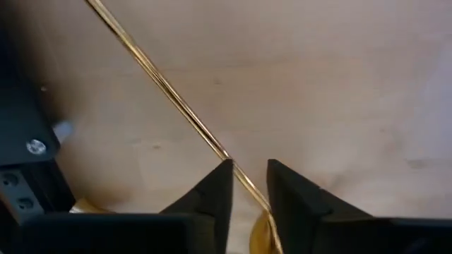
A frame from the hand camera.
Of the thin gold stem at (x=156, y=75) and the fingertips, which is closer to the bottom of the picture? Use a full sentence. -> The fingertips are closer to the bottom edge than the thin gold stem at (x=156, y=75).
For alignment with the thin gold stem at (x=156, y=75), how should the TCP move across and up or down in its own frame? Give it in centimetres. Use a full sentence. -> It's 5.6 cm left and 3.8 cm up in the gripper's frame.
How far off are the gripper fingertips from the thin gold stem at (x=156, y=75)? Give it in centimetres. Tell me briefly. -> 8.5 cm.
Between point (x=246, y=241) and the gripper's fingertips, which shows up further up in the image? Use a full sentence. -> The gripper's fingertips are further up in the image.
